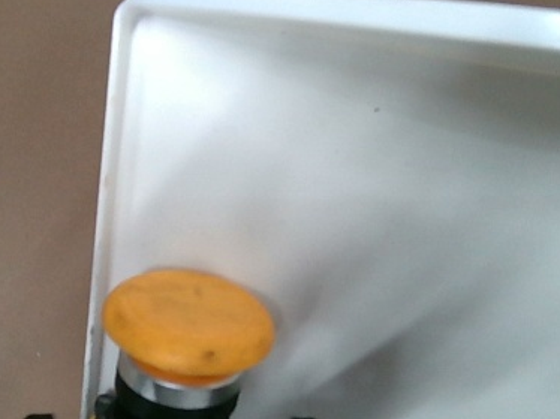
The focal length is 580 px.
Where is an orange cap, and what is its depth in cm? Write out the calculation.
Pixel: (190, 328)
Endpoints: (104, 310), (272, 343)
Size in the image = sqrt((272 - 104)^2 + (343 - 310)^2) = 171 px
Actual size: about 4.0 cm
Distance = focal length * actual size / size in the image = 580 * 4.0 / 171 = 13.6 cm
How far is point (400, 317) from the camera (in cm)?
14.6
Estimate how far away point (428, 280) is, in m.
0.141
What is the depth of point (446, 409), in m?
0.149
